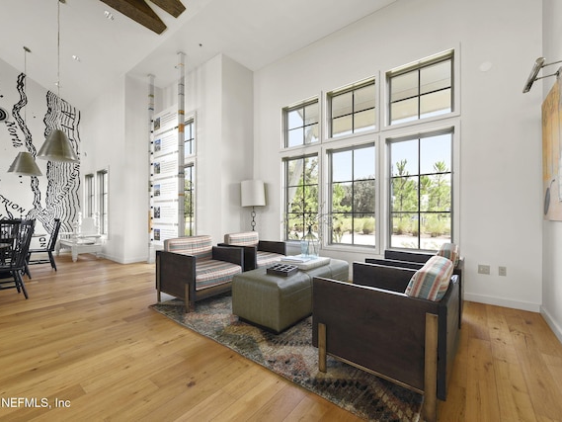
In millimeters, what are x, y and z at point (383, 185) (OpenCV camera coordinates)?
(1470, -366, 3811)

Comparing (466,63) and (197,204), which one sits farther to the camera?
(197,204)

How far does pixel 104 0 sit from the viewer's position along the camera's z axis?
147 inches

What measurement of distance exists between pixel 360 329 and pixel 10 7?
7549 mm

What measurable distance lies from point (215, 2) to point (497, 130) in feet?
13.3

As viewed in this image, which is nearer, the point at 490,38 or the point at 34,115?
the point at 490,38

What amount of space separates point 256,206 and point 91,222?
481 centimetres

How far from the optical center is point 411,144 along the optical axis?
3689 millimetres

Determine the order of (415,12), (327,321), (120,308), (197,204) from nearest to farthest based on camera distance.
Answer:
(327,321)
(120,308)
(415,12)
(197,204)

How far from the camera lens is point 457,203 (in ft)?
10.6

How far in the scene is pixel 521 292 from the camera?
2882mm

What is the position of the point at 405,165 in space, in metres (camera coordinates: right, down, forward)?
(1.74, -0.63, 3.73)

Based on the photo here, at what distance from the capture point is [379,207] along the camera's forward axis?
12.6 feet

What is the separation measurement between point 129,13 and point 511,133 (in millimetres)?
5460

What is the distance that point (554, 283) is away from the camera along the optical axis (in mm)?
2418

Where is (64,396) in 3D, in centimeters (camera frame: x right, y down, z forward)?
(-130, 112, 157)

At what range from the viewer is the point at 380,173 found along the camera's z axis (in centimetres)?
383

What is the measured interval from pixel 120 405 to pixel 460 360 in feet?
7.56

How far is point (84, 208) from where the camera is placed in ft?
25.2

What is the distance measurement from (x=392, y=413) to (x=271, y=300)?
1.15m

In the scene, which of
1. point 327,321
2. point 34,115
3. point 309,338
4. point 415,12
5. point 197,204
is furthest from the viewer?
point 34,115

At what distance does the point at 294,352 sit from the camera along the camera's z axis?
2046 millimetres

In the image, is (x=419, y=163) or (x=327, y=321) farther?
(x=419, y=163)
